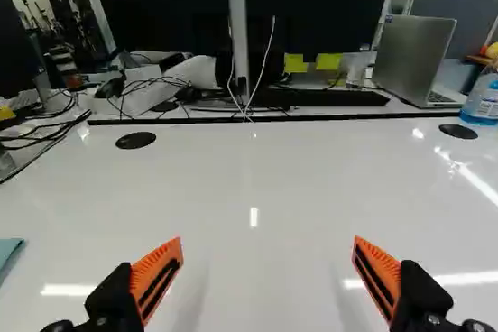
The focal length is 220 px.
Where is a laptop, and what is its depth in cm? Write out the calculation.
Location: (425, 59)
Endpoints: (416, 16), (416, 106)
Size in pixels = 106 − 16 = 90 px
True size ≈ 25.4 cm
Distance = focal length × true size ÷ size in pixels = 220 × 25.4 ÷ 90 = 62.1 cm
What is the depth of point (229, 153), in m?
0.470
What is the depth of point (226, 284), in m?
0.243
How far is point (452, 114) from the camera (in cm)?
65.5
